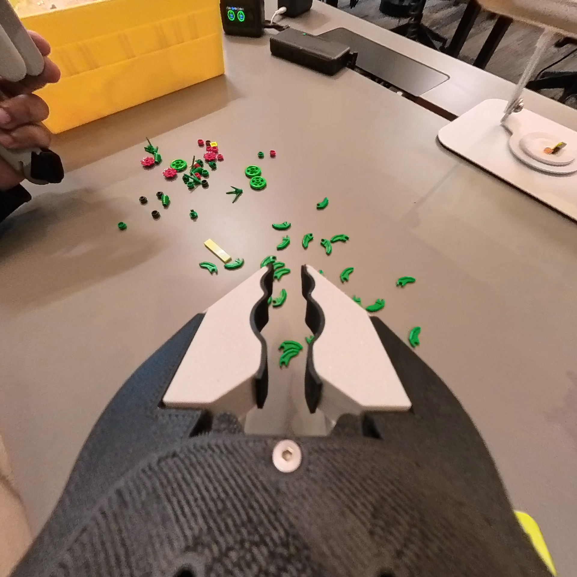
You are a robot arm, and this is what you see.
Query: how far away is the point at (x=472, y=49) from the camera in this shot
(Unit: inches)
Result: ~76.1in
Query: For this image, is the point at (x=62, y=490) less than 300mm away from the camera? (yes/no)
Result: yes
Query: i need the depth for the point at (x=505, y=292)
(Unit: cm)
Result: ~22.5cm
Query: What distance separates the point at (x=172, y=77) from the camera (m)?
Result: ~0.349m
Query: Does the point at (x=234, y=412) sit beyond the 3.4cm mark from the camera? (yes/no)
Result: yes
